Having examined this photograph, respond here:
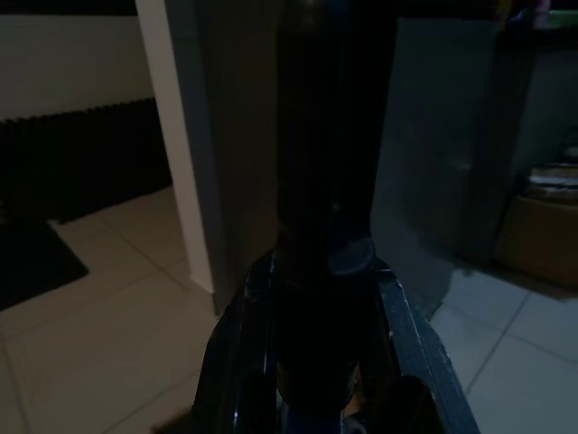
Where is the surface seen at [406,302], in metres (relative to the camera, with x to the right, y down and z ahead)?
(0.025, 0.018, 0.077)

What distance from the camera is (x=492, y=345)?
1.033 meters

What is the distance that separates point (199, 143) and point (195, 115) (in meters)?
0.075

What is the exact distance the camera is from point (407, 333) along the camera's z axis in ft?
0.228

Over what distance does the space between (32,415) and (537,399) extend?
1.261 metres

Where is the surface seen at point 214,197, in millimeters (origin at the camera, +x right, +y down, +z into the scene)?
(-227, -60, 1064)

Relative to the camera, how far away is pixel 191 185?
1.029m

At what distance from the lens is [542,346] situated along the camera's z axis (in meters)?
1.021

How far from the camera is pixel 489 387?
0.911m

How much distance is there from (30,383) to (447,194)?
48.76 inches

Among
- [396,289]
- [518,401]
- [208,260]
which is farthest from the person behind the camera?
[208,260]

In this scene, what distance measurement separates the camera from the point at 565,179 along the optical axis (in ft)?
4.021

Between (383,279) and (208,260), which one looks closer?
(383,279)

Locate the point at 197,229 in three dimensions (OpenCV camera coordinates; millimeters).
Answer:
(-287, 36, 1098)

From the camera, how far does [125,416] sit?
2.827 ft

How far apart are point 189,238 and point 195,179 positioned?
24.7 centimetres

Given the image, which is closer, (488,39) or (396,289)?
(396,289)

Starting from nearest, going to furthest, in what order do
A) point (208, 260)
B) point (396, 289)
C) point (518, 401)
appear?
point (396, 289) → point (518, 401) → point (208, 260)

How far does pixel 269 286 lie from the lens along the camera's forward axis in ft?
0.236

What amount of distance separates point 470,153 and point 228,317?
1056mm

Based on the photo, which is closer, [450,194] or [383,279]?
[383,279]

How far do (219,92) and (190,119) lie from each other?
10.7 centimetres

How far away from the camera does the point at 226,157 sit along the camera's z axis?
996 millimetres
